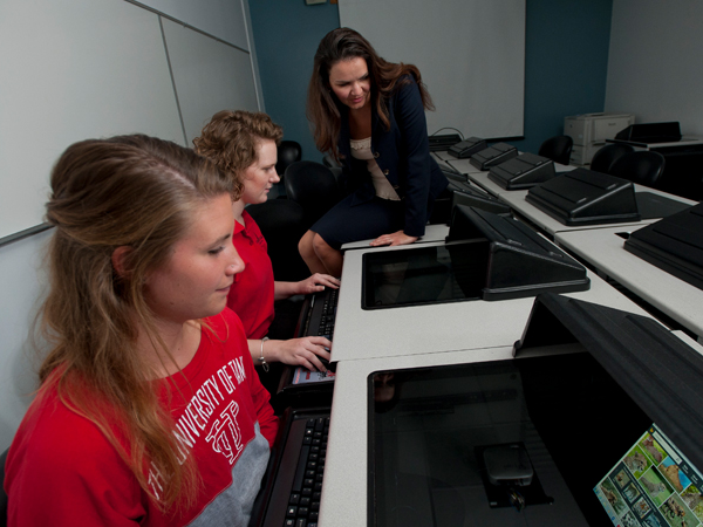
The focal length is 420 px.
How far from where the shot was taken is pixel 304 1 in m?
4.89

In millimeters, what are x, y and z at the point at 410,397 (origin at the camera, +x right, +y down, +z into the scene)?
(116, 259, 802)

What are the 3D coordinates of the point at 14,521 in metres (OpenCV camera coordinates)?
(-0.39, 0.30, 0.52)

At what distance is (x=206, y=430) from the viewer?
0.75 m

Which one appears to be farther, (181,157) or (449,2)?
(449,2)

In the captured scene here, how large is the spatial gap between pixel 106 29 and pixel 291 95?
336 centimetres

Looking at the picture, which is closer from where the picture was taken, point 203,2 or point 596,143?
point 203,2

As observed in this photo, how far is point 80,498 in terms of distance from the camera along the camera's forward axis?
0.53m

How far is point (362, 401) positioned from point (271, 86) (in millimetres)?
5180

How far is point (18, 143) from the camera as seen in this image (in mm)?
1534

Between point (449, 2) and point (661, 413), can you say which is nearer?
point (661, 413)

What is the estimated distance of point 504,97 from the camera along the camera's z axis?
5073 mm

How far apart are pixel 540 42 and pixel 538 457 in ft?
18.1

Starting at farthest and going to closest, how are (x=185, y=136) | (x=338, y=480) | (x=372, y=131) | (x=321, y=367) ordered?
(x=185, y=136), (x=372, y=131), (x=321, y=367), (x=338, y=480)

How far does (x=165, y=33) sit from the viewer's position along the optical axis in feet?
8.80

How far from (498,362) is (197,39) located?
11.2ft

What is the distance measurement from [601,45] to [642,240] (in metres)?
5.01

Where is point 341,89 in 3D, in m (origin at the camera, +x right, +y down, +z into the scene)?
(-0.03, -0.67, 1.62)

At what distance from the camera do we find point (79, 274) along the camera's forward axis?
2.00 feet

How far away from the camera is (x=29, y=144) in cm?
159

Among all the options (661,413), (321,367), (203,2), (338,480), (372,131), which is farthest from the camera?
(203,2)

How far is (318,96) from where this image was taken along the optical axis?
5.79ft

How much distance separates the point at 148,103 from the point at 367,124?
133 cm
